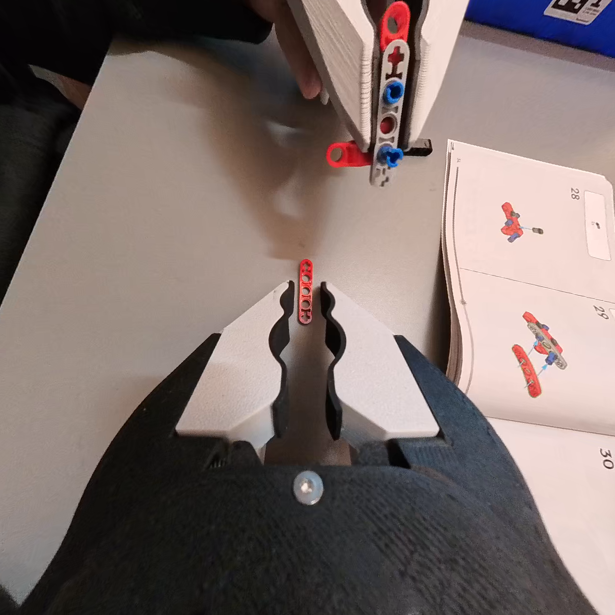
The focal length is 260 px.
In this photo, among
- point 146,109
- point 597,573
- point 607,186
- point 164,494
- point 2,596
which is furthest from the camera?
point 607,186

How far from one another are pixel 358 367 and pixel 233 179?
0.492 feet

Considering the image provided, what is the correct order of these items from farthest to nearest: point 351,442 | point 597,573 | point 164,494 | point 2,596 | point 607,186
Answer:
point 607,186, point 597,573, point 2,596, point 351,442, point 164,494

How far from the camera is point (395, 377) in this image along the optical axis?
77 millimetres

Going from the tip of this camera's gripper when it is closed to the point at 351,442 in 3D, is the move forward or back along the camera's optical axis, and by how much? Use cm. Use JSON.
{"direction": "back", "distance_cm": 7.7}

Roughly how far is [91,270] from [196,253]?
58 mm

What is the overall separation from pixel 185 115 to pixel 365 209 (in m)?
0.138

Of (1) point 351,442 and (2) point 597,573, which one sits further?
(2) point 597,573

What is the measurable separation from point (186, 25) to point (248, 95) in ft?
0.187

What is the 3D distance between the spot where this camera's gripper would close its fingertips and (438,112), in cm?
17.5

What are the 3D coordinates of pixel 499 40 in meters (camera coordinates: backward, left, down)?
(-0.222, -0.166, -0.231)

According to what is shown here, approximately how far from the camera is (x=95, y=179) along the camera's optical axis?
0.160m

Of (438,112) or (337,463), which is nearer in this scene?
(337,463)

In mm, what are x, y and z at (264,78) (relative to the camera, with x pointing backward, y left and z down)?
(-190, 32, -168)

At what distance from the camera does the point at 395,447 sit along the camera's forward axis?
61 millimetres

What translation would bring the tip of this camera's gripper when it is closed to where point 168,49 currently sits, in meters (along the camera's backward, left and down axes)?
(-0.035, 0.101, -0.173)

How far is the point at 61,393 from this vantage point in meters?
0.132

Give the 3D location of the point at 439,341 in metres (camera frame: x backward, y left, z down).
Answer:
(-0.157, -0.080, 0.021)

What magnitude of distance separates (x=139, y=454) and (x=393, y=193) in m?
0.191

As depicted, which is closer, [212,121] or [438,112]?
[212,121]

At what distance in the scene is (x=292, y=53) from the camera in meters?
0.115

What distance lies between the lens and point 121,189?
160 millimetres

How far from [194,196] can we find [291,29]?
97 millimetres

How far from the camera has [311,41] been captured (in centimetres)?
8.6

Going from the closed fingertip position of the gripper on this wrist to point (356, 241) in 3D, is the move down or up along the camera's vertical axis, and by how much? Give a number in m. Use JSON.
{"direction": "up", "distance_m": 0.028}

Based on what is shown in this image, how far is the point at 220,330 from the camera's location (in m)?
0.147

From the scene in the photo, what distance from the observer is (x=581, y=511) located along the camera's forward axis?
0.138m
